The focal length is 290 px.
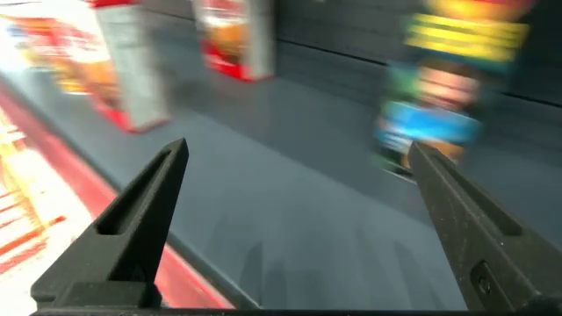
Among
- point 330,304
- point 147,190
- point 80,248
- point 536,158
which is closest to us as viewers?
point 80,248

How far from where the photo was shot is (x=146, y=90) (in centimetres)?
31.1

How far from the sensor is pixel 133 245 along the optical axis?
0.243 feet

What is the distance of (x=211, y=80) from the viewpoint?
40.7 centimetres

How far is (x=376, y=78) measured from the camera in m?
0.335

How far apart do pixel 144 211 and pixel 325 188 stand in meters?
0.187

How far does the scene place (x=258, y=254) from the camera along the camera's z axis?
0.678ft

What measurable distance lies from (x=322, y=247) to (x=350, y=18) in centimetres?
25.2

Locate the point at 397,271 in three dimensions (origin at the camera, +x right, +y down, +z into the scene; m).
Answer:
(0.081, 0.078, 0.199)

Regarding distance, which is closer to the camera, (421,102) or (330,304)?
(330,304)

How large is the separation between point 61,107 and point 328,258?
0.359 m

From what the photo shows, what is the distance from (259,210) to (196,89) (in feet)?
0.737

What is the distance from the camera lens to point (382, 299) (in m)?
0.186

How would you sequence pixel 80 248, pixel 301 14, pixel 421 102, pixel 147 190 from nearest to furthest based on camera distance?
pixel 80 248 → pixel 147 190 → pixel 421 102 → pixel 301 14

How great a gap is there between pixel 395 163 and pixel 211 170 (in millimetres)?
170

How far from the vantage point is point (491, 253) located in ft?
0.245

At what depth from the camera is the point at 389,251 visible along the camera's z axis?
20.9cm

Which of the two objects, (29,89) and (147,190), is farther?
(29,89)

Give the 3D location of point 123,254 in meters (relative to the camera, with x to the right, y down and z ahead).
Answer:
(-0.038, 0.023, 0.070)

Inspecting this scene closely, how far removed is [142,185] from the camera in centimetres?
9.3

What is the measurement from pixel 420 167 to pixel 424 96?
136 millimetres

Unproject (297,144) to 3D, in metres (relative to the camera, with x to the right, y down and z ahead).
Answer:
(0.017, -0.015, 0.294)
